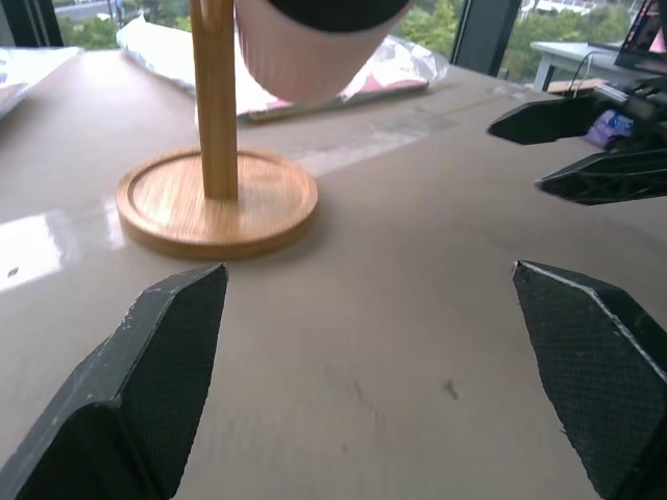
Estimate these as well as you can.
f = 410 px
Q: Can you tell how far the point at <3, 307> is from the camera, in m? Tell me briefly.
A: The point at <3, 307> lies at roughly 0.201 m from the camera.
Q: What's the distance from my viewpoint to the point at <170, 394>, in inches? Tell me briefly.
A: Along the camera's viewing axis, the point at <170, 394> is 2.7 in out.
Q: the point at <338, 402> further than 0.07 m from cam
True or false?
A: true
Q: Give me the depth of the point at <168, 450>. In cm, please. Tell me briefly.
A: The point at <168, 450> has a depth from the camera of 6.7 cm.
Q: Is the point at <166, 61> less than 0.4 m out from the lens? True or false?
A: false
